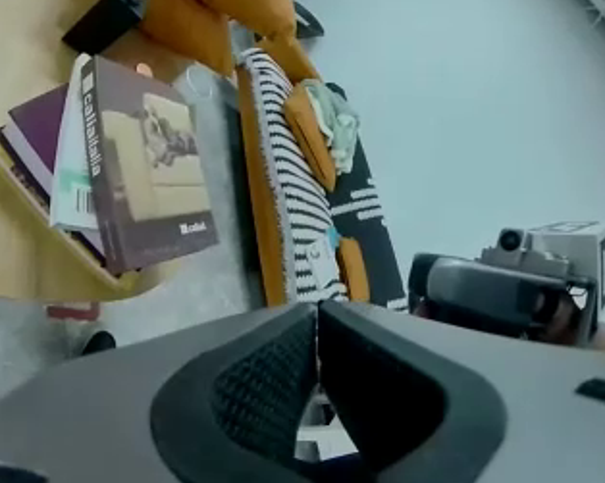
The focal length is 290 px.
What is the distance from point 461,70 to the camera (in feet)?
5.22

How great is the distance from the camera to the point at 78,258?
0.32m

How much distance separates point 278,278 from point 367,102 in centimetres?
138.0

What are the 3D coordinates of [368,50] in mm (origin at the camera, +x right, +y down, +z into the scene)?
(508, -1426, 1857)

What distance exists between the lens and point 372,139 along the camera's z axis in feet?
5.92

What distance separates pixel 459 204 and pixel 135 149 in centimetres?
169.9

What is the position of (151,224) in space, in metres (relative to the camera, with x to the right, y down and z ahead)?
(-0.162, -0.014, 0.298)

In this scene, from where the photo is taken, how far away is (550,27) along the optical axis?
1.31 m

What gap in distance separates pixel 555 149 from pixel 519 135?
243mm

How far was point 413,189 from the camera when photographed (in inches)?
66.52

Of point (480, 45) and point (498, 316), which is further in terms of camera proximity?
point (480, 45)

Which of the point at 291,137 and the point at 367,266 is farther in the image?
the point at 367,266

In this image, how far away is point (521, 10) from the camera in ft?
4.58

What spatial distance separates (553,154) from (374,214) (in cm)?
117.0

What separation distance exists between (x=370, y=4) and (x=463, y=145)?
1480 mm

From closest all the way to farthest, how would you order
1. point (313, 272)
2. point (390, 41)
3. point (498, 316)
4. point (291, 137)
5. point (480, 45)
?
1. point (498, 316)
2. point (313, 272)
3. point (291, 137)
4. point (480, 45)
5. point (390, 41)

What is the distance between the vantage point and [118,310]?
80.1 centimetres

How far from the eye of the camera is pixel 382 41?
181.7 cm

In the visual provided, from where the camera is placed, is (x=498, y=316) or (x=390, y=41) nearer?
(x=498, y=316)

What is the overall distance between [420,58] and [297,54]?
3.121 feet

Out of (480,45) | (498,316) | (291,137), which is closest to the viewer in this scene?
(498,316)

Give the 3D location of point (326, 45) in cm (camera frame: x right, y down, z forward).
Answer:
(18.9, -157.1, 199.1)

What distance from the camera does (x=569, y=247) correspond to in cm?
17.2
